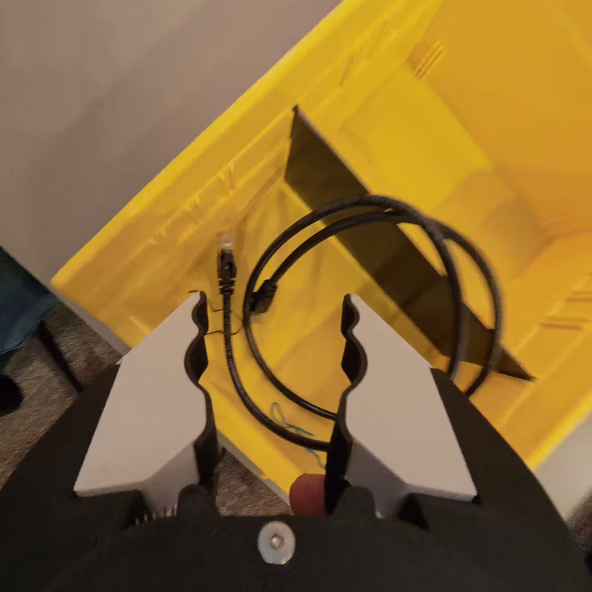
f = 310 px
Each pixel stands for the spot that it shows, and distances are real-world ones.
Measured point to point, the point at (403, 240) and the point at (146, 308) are 15.9cm apart.
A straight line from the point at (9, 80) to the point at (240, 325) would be 22.3cm long.
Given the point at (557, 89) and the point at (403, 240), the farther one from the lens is the point at (557, 89).
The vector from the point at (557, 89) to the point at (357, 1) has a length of 14.4cm.
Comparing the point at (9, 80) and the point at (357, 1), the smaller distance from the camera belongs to the point at (357, 1).
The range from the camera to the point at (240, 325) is 22.8cm.
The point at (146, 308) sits 19.5cm from the camera.
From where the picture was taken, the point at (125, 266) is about 14.7cm away.
